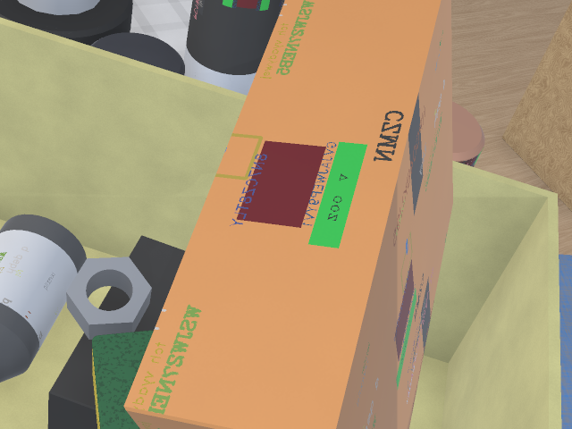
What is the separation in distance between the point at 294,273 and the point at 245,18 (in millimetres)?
461

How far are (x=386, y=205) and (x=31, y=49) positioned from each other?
0.306m

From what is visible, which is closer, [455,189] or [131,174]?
[455,189]

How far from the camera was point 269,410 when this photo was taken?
0.753ft

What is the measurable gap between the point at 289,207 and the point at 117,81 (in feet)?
0.841

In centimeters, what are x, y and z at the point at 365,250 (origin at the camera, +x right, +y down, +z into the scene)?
(2.4, 1.1, 25.5)

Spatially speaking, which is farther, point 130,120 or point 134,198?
point 134,198

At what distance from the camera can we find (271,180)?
278 millimetres

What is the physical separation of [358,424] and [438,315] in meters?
0.318

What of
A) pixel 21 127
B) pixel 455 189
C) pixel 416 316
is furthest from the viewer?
pixel 21 127

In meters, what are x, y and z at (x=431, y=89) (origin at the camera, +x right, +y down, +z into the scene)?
(0.056, -0.048, 0.321)

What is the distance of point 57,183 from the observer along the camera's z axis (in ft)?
1.845

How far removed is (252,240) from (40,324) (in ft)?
0.902

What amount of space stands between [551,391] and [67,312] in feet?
1.049

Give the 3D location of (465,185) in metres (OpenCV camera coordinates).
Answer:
(0.104, -0.017, 0.486)

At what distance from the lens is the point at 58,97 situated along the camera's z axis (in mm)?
512

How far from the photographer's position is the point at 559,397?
378 millimetres

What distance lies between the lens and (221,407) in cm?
23.2

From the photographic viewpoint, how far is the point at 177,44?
80.2 centimetres

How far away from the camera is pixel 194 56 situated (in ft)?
2.367

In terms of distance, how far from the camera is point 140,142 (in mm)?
521

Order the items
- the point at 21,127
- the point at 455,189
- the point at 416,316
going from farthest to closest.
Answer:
the point at 21,127 > the point at 455,189 > the point at 416,316

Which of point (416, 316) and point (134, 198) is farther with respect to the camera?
point (134, 198)
